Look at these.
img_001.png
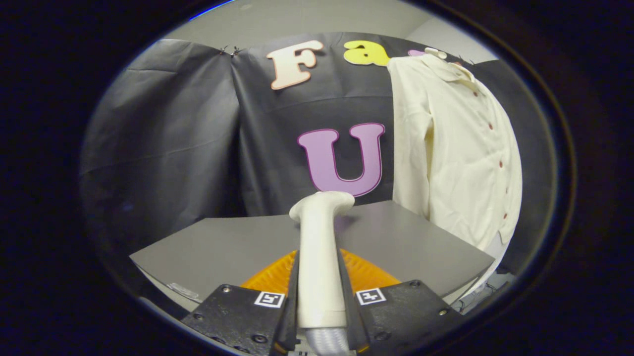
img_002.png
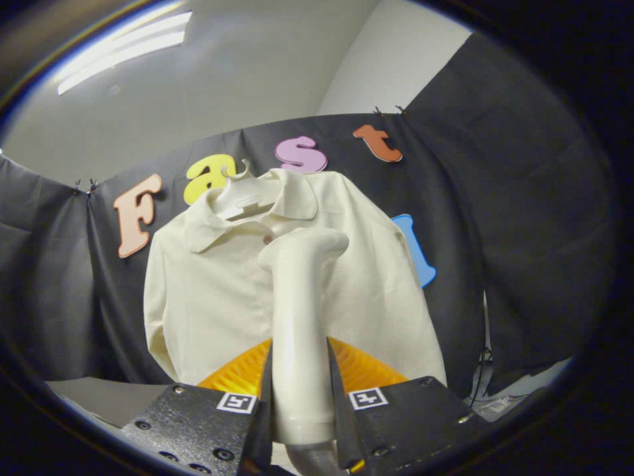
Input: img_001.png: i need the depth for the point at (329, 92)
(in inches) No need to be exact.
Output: 21
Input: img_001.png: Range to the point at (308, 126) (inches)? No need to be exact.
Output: 23
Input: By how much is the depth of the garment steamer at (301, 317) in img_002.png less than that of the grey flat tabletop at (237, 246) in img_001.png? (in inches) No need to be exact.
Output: 3
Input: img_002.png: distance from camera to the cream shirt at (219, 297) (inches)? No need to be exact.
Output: 10
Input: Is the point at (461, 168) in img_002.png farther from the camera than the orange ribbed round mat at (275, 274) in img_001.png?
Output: Yes
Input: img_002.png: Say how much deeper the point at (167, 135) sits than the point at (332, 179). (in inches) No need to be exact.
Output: 45
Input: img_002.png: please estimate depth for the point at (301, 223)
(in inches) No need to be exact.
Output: 13
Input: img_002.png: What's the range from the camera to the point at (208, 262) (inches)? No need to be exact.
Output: 11
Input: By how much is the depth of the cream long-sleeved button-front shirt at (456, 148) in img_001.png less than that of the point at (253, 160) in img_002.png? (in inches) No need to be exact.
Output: 24
